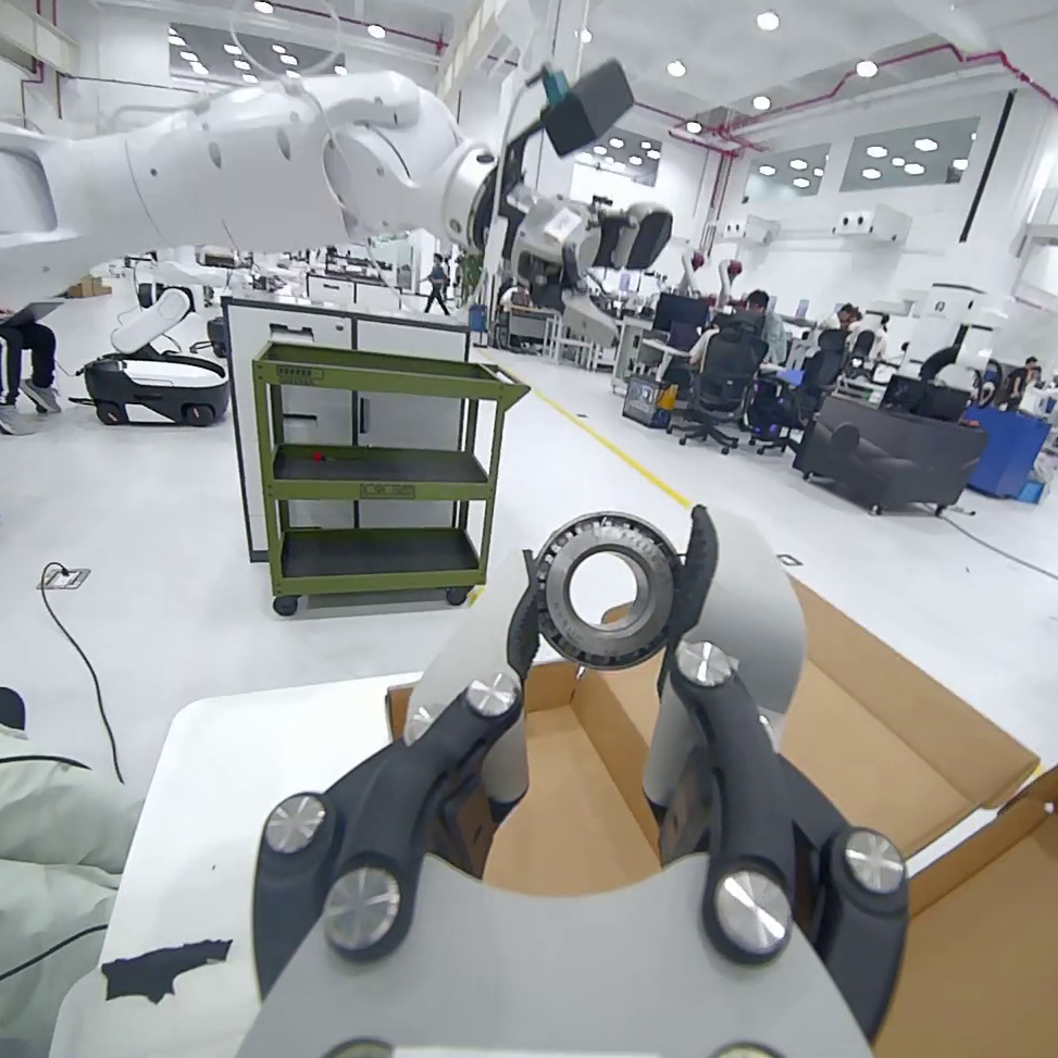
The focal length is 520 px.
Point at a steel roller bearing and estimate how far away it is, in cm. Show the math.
Location: (629, 639)
Edges: (607, 513), (607, 669)
Apparent size = 669 − 513 = 156 px
Physical size ≈ 3.6 cm
Depth = focal length × physical size / apparent size = 520 × 3.6 / 156 = 12.0 cm
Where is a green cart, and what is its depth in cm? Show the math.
Location: (310, 560)
Edges: (390, 355), (390, 590)
Apparent size = 590 − 355 = 235 px
Physical size ≈ 71.2 cm
Depth = focal length × physical size / apparent size = 520 × 71.2 / 235 = 157.5 cm
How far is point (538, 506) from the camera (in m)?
2.453
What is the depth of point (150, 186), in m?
0.350
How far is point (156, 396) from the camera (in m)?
2.683
